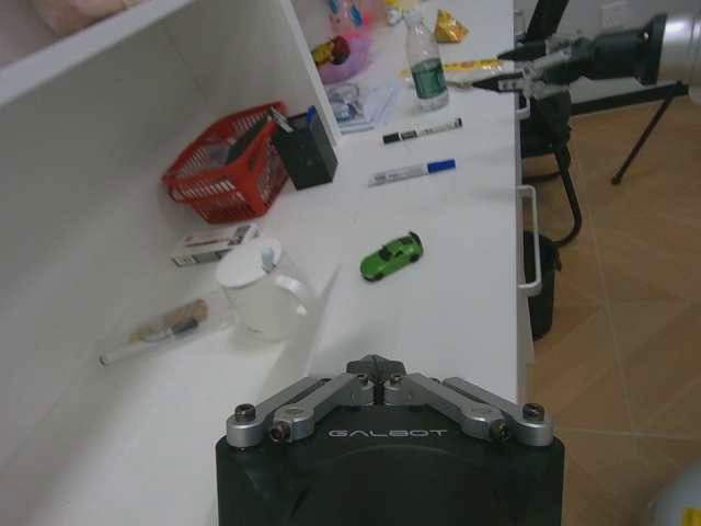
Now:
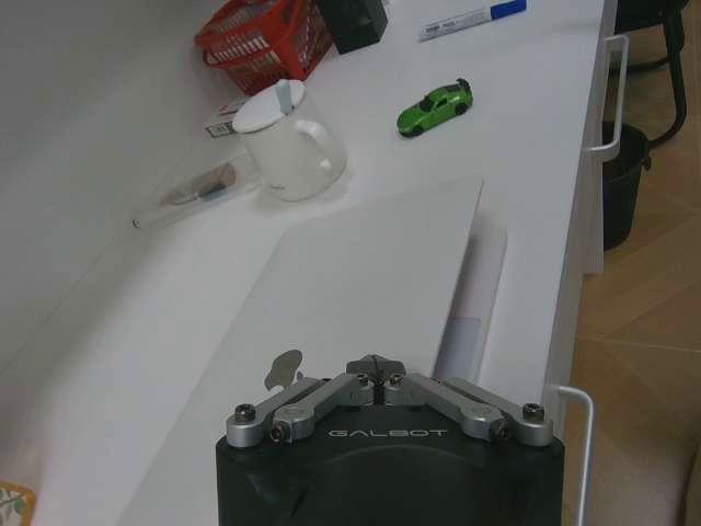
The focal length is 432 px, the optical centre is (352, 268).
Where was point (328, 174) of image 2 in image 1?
[302, 318]
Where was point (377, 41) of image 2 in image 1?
[329, 181]
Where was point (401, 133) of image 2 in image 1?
[364, 277]
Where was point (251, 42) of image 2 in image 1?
[218, 184]
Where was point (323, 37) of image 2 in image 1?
[281, 174]
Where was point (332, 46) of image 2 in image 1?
[288, 180]
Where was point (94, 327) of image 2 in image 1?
[62, 482]
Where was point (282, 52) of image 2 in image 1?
[247, 193]
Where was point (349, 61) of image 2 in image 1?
[306, 199]
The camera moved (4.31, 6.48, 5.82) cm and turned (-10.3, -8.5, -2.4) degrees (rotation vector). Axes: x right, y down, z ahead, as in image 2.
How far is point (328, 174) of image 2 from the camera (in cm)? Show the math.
Match in image 1: (302, 318)
Lens distortion: small
Corrected for the turn = (302, 318) rotated by (10.3, 8.5, 2.4) degrees = (366, 239)
Disparity in y = 239 - 174 = 65 px
Pixels from centre = 239 - 268 = -29 px
Depth = (focal length * move down - pixels from centre * move ahead) / disparity = (432 * 6.48 - (-29) * 5.82) / 65 = (2799.36 - (-168.78)) / 65 = 2968.14 / 65 = 45.7 cm
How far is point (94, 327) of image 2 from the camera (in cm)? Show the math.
Match in image 1: (62, 482)
Lens distortion: small
Corrected for the turn = (62, 482) rotated by (10.3, 8.5, 2.4) degrees = (156, 371)
Disparity in x = 156 - 94 = 62 px
Pixels from centre = 156 - 352 = -196 px
Depth = (focal length * move right - pixels from centre * move ahead) / disparity = (432 * 4.31 - (-196) * 5.82) / 62 = (1861.92 - (-1140.72)) / 62 = 3002.64 / 62 = 48.4 cm
